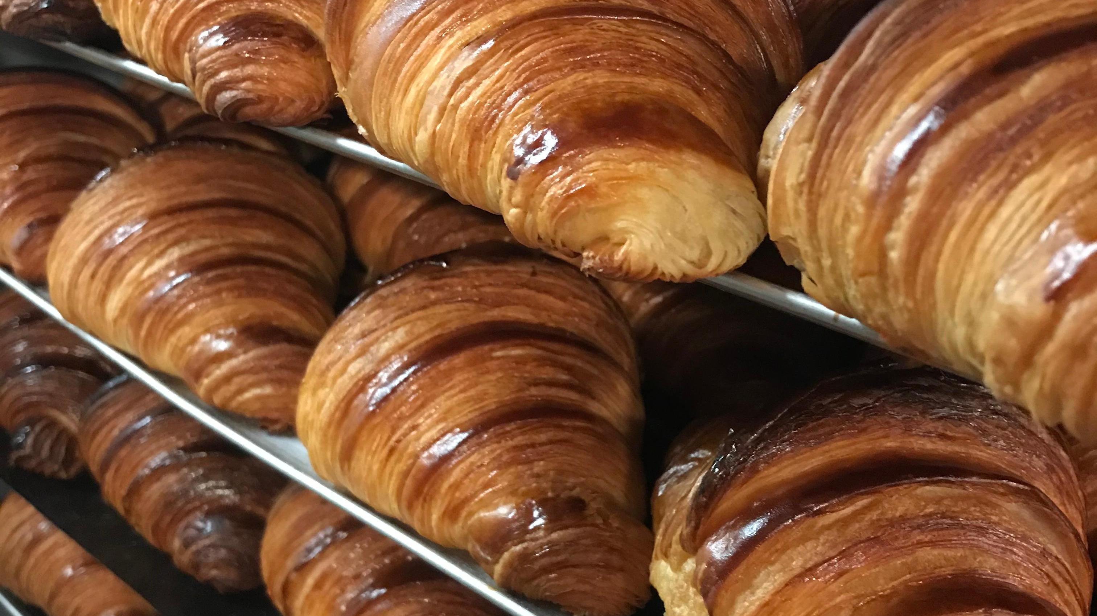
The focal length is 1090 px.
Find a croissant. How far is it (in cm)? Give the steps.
Pixel: (206, 270)
Edges: (73, 204), (325, 329)
Size in the image = √((325 - 73)² + (329 - 204)²) = 281 px
Real size ≈ 8.0 cm
Depth = focal length × real size / size in the image = 1090 × 8.0 / 281 = 31.0 cm
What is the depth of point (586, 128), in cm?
19.3
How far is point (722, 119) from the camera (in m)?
0.203
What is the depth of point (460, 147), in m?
0.207
